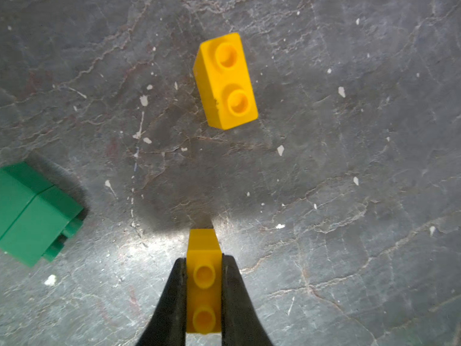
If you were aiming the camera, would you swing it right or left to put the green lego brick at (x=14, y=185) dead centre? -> left
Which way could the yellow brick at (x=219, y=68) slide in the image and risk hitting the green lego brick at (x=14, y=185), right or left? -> left
